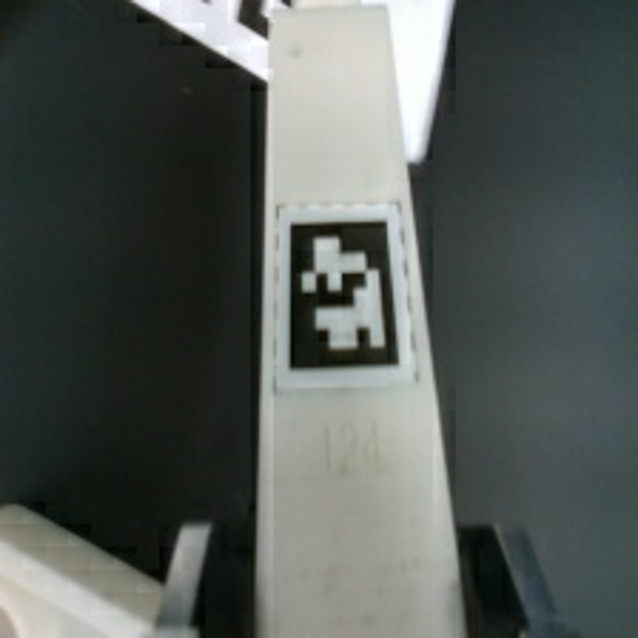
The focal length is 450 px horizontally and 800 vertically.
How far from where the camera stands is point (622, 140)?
0.737 ft

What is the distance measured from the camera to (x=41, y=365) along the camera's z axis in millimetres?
204

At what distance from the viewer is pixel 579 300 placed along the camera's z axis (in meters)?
0.220

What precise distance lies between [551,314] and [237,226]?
15.3cm

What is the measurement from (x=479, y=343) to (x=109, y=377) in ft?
0.567

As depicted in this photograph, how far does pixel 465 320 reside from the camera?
0.710 ft

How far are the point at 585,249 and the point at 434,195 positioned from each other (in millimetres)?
76

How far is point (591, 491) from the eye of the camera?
21.7 centimetres

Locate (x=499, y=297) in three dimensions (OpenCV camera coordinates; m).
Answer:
(0.085, -0.004, 0.218)

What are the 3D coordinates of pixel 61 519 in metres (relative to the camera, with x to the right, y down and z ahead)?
(-0.117, 0.052, 0.201)

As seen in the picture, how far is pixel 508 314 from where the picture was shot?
21.8cm

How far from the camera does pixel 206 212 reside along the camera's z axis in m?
0.210

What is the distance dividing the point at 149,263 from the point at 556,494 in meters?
0.202

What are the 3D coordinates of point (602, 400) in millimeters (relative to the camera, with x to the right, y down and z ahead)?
(135, 24, 219)

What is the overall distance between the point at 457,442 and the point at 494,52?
0.109m

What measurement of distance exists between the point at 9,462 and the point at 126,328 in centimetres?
6.1

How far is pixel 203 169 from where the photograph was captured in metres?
0.212

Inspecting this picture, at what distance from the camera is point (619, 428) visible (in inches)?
8.63
